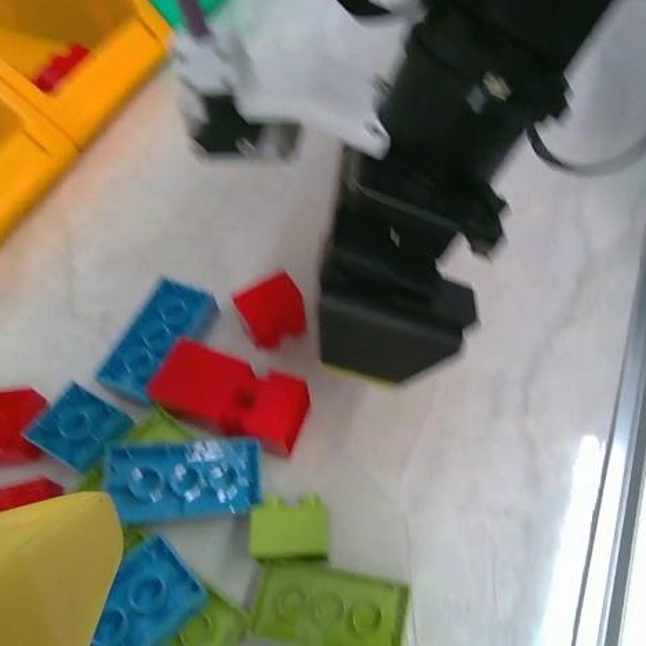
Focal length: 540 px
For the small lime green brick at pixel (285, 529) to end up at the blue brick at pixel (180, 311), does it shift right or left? Left.
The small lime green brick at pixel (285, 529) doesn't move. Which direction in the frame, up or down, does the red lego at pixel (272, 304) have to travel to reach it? Down.
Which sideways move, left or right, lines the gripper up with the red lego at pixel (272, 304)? Left.
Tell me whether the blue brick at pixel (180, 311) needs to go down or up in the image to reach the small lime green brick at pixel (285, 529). Down.
